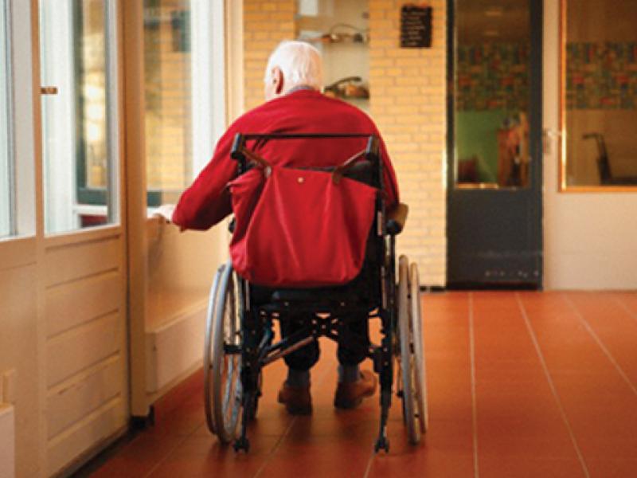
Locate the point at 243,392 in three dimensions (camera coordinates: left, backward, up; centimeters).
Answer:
(23, -342, -47)

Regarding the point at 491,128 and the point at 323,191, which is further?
the point at 491,128

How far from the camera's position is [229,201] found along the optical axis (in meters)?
3.43

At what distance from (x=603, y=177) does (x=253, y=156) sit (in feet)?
17.1

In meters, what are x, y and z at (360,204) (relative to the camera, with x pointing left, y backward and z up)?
(-0.12, -3.15, 0.10)

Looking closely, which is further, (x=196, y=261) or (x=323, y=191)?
(x=196, y=261)

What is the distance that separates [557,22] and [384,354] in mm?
5050

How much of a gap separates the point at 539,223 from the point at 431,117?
3.46 feet

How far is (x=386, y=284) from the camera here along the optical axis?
3295 millimetres

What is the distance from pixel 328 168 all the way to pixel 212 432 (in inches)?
35.4

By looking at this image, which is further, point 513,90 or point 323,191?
point 513,90

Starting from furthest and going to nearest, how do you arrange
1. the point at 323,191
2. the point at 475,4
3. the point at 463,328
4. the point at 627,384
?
the point at 475,4
the point at 463,328
the point at 627,384
the point at 323,191

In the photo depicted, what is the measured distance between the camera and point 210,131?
16.3 ft

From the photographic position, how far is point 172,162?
14.6 ft

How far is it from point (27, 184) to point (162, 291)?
1304mm

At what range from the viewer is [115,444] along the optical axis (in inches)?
139

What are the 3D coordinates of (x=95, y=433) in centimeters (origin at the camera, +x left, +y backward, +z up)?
(67, -336, -59)

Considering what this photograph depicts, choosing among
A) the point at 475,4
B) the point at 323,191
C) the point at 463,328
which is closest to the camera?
the point at 323,191

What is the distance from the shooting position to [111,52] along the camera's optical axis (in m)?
3.55

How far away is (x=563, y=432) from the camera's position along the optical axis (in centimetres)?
361

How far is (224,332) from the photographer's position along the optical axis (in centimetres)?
338

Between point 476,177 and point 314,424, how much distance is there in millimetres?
4365

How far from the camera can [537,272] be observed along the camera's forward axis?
778 centimetres
